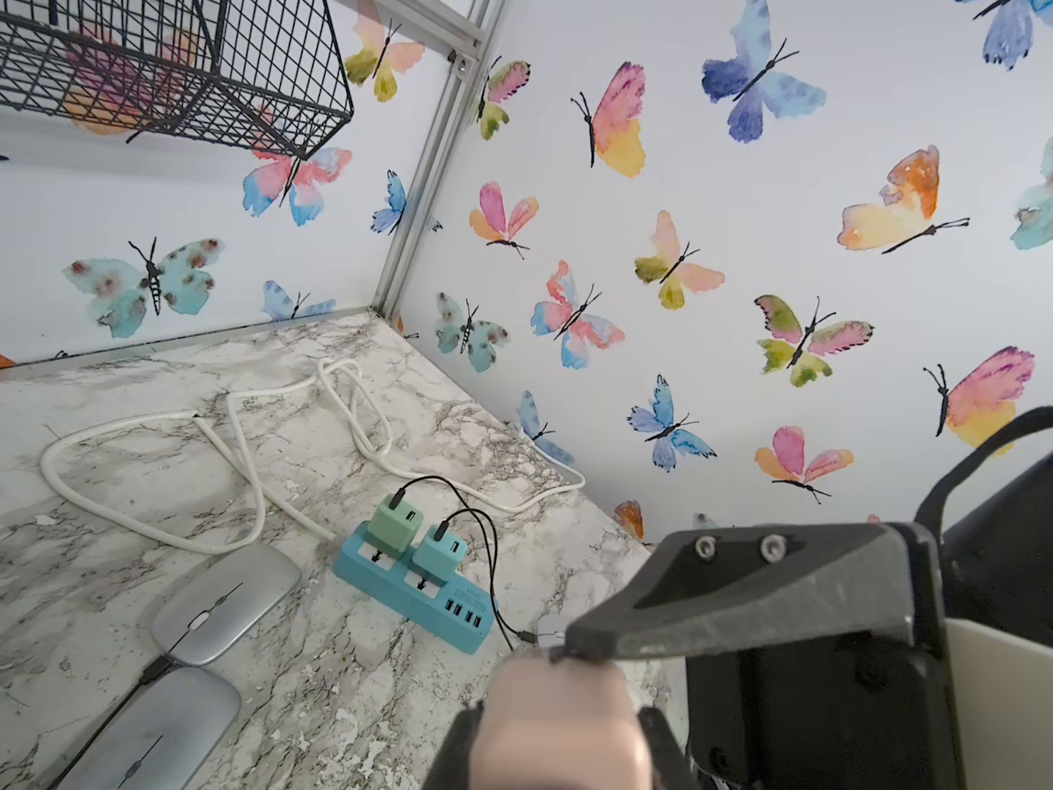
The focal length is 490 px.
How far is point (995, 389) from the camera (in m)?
0.595
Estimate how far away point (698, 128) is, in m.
0.633
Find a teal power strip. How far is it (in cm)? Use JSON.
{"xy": [448, 607], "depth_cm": 48.2}
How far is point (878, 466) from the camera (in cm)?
67.5
